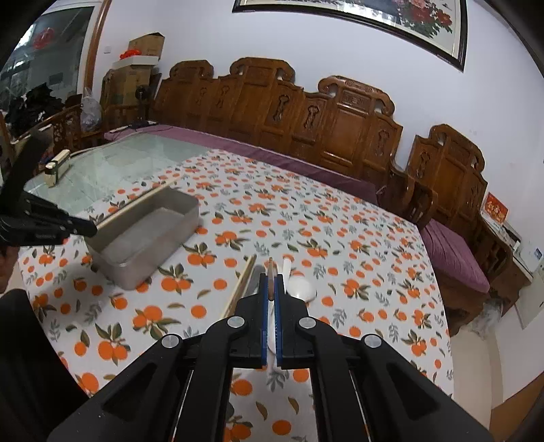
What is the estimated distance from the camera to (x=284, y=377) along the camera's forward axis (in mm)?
205

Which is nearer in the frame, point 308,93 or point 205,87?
point 308,93

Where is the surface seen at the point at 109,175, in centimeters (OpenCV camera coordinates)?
(-49.9, -16.7, 49.0)

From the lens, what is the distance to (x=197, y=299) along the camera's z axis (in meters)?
0.269

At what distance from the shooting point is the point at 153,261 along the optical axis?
0.276 metres

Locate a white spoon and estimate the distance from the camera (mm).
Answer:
(301, 289), 301 mm

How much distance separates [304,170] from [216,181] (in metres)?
0.679

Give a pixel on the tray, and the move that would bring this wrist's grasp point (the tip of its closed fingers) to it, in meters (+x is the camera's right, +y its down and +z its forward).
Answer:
(149, 251), offset (-0.172, -0.005, 0.131)

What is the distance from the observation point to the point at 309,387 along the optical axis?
7.77 inches

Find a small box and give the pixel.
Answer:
[56, 166]

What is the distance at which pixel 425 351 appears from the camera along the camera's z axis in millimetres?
246

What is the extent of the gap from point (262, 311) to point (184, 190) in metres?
0.476

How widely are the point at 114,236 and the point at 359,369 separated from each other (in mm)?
403

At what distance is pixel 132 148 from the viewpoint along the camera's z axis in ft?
2.288

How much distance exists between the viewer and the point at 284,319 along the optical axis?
8.7cm

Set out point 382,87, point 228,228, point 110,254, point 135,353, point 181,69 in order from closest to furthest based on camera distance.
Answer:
point 135,353 → point 110,254 → point 228,228 → point 382,87 → point 181,69

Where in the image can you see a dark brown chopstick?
[270,277]

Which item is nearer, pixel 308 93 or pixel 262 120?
pixel 308 93

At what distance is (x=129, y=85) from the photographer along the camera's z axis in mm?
1237

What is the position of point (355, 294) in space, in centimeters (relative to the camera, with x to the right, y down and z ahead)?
(15.0, 11.4, 33.6)

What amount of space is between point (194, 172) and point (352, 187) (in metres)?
0.851
